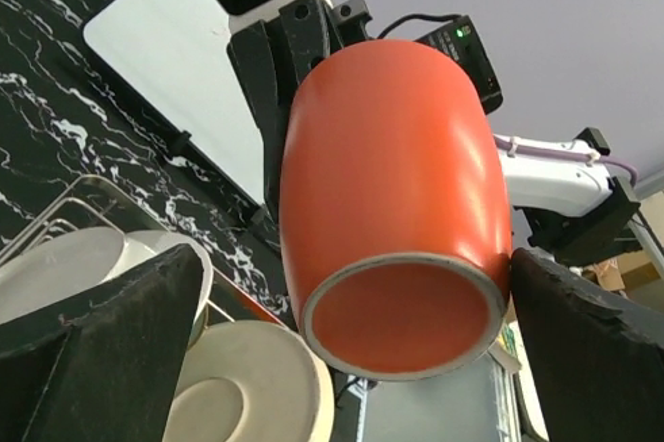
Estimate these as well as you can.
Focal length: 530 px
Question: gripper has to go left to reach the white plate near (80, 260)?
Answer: Yes

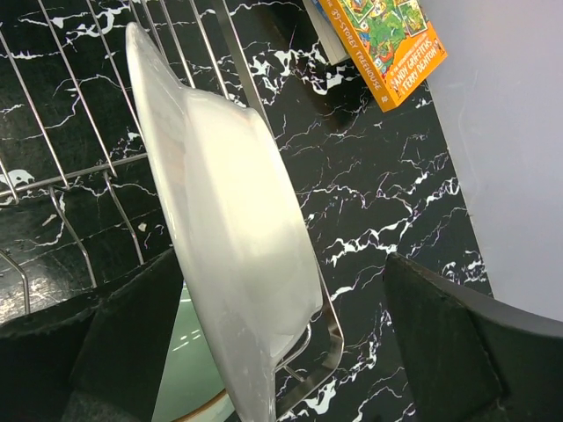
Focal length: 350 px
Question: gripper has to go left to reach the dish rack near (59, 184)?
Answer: Yes

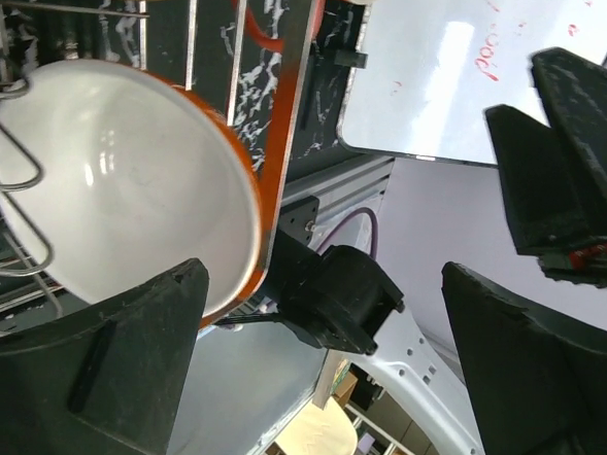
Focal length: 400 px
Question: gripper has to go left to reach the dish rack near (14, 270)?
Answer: Yes

